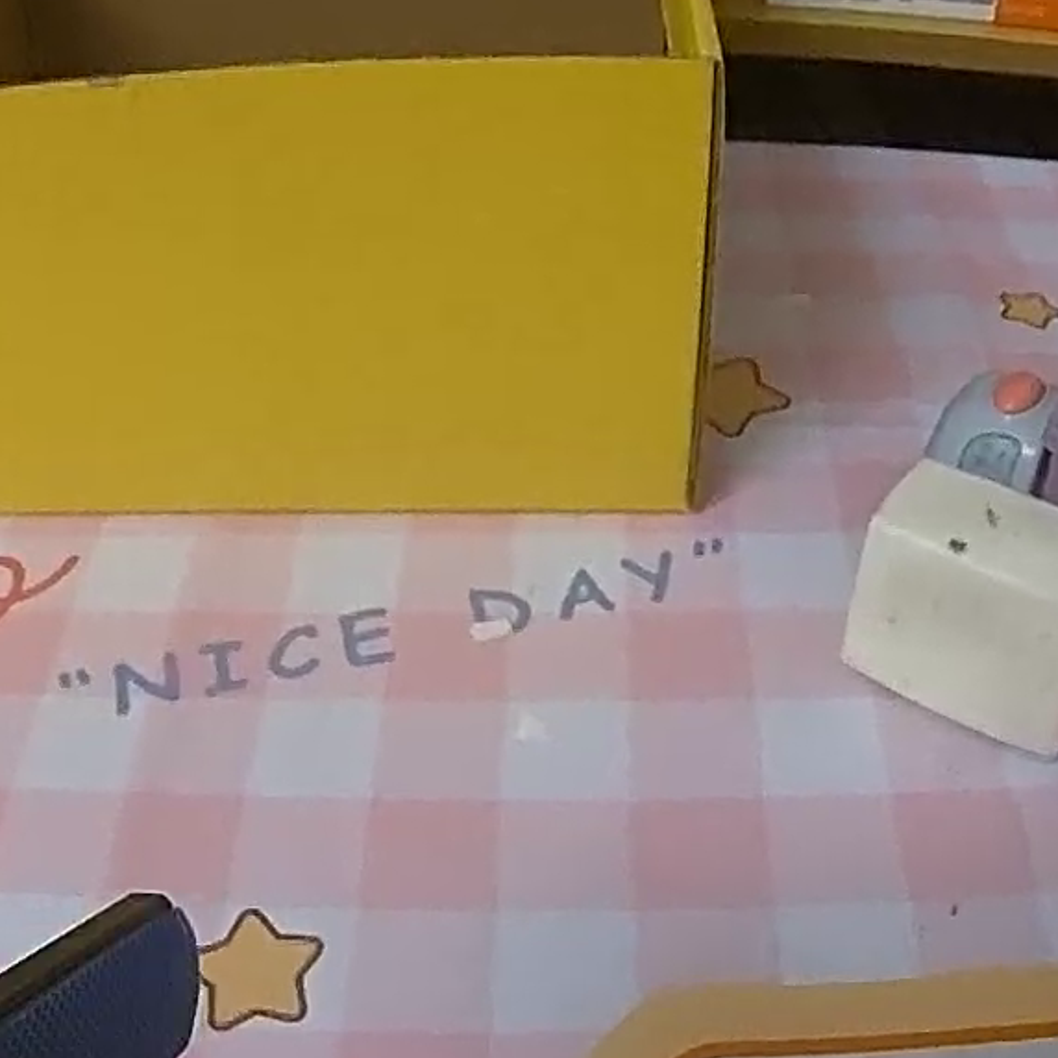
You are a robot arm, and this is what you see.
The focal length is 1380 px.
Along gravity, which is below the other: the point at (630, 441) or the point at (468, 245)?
the point at (630, 441)
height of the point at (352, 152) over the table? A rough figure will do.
~4 inches
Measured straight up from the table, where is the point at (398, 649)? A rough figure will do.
~0 inches
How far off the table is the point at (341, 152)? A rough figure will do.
~4 inches
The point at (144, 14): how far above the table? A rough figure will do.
~2 inches
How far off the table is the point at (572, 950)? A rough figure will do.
~0 inches
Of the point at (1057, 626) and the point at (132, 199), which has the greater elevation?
the point at (132, 199)
